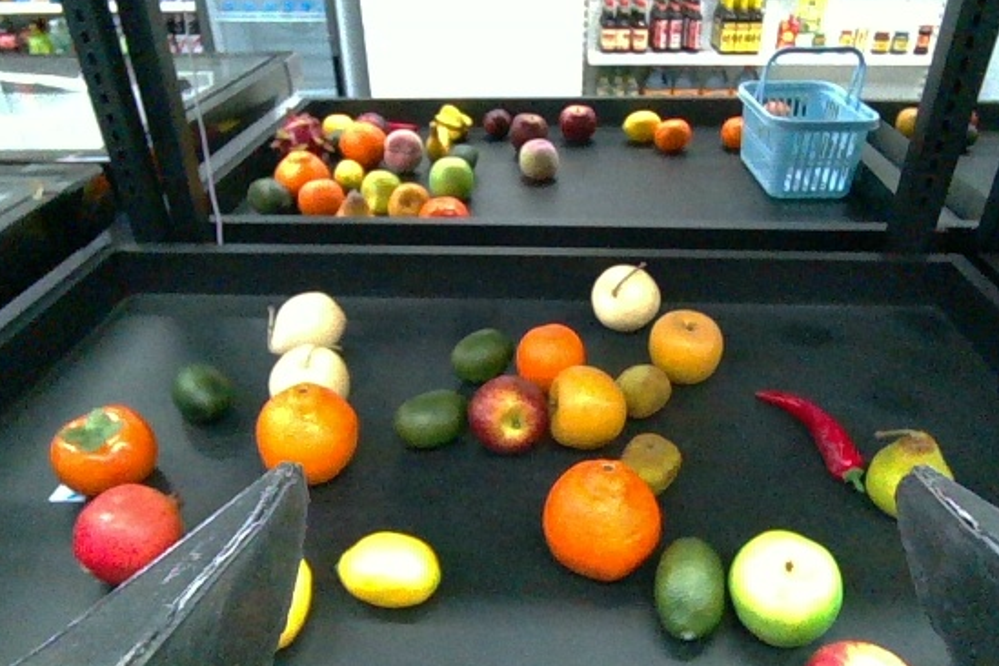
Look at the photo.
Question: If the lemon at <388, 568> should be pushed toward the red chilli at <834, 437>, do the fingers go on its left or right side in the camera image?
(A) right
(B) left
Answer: (B) left

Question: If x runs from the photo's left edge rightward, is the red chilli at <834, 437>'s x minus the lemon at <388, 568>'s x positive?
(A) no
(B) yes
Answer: (B) yes

